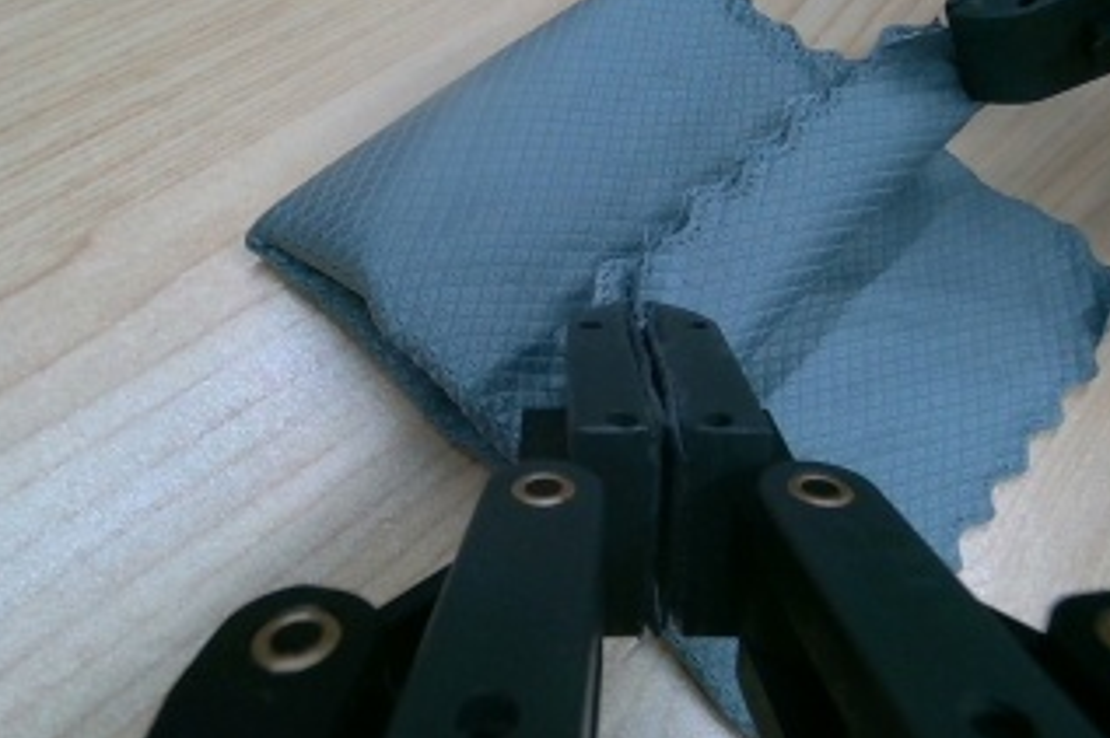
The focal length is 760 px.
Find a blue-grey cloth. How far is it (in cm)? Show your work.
Position in the image: (698, 166)
Edges: (506, 51), (989, 514)
Size in the image = sqrt((989 - 506)^2 + (514 - 51)^2) = 669 px
Real size ≈ 11.8 cm
Distance from the camera = focal length * real size / size in the image = 760 * 11.8 / 669 = 13.4 cm
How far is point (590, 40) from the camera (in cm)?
14.7
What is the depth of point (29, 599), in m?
0.11
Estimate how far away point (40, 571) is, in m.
0.11
